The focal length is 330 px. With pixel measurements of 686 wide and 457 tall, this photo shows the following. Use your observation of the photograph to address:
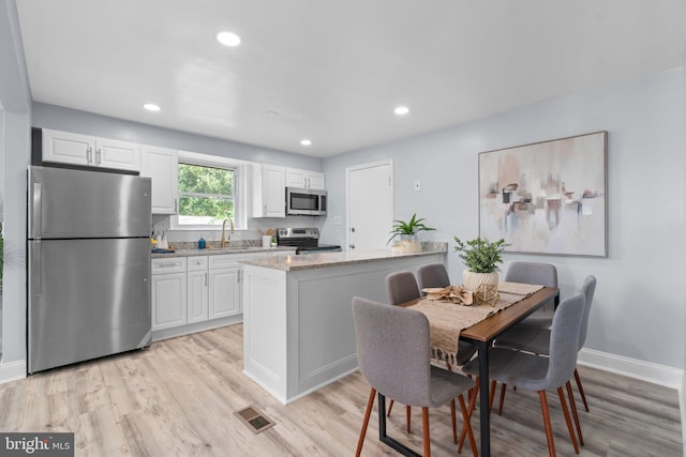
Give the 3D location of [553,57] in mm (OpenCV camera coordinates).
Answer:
(1465, -1193, 2307)

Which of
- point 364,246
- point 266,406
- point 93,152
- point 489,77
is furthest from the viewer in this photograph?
point 364,246

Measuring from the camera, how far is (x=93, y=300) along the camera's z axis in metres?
2.90

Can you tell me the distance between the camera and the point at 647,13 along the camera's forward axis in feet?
6.02

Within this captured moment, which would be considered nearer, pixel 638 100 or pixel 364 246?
pixel 638 100

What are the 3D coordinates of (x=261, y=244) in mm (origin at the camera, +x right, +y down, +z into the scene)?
(-1214, 238, 4910)

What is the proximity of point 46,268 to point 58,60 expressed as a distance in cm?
160

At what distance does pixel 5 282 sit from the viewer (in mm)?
2619

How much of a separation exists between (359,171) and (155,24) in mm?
3285

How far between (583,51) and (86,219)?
159 inches

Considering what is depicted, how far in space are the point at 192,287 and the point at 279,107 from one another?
2159mm

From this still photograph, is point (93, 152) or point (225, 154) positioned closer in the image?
point (93, 152)

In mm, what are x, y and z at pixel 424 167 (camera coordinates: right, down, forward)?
(1006, -749, 4066)

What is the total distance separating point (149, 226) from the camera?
3.21 meters

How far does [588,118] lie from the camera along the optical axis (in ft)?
9.41

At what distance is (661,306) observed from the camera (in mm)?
2553

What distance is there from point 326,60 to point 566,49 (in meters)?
1.61

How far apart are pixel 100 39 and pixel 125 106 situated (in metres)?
1.25

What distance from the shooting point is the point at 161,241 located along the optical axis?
3879 millimetres

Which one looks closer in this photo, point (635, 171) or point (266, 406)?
point (266, 406)

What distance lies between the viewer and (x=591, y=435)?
189 centimetres

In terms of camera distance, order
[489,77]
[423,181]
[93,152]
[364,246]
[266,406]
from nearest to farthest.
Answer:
[266,406] → [489,77] → [93,152] → [423,181] → [364,246]

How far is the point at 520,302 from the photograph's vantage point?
2062mm
